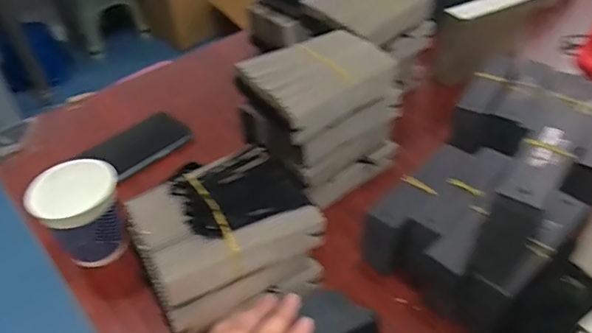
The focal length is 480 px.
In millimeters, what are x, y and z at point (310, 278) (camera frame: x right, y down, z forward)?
(13, 98, 425)

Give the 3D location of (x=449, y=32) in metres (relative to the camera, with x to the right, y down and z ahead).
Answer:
(0.211, -0.184, 0.663)

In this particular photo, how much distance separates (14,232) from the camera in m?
1.432

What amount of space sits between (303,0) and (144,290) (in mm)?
382

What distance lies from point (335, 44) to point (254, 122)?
0.116 meters

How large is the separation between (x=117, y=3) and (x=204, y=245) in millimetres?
2207

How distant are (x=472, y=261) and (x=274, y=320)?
0.161 meters

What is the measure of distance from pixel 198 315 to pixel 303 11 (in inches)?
15.45

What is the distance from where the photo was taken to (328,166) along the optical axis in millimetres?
493

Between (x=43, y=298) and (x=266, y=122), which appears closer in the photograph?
(x=266, y=122)

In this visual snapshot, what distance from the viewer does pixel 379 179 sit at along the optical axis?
54.8 cm

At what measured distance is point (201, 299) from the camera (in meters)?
0.363

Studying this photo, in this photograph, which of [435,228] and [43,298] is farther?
[43,298]

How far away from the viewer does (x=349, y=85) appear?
0.444 meters

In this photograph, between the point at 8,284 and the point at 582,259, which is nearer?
the point at 582,259

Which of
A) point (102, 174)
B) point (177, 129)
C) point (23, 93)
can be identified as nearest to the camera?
point (102, 174)

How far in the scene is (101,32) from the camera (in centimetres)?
224.9

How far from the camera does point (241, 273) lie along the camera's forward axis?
0.372 metres

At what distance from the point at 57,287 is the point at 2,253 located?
192 mm

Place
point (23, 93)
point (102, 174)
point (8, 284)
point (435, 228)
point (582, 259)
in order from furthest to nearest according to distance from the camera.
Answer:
point (23, 93) > point (8, 284) > point (102, 174) > point (435, 228) > point (582, 259)

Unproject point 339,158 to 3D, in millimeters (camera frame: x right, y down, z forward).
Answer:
(44, -9, 498)

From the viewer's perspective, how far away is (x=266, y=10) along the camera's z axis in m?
0.693

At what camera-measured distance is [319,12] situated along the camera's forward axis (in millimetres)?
589
